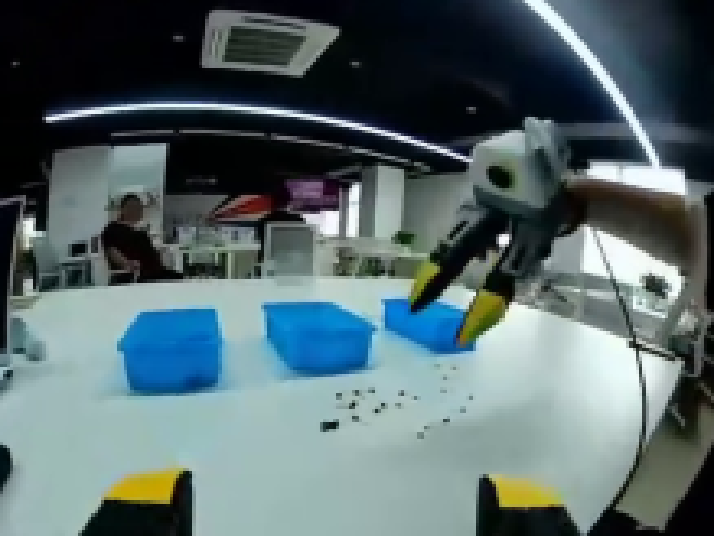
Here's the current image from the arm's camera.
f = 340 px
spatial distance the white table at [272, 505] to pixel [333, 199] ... 3475 millimeters
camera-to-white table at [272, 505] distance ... 170 millimeters
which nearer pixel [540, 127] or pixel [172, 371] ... pixel [540, 127]
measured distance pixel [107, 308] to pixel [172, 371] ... 505 millimeters
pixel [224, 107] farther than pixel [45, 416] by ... 3156 millimeters
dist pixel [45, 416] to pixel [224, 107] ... 3945 millimeters
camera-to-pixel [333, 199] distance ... 3524 millimeters
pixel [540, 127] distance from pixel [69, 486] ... 455 millimeters
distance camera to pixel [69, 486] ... 130 millimeters
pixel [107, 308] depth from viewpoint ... 626 millimeters
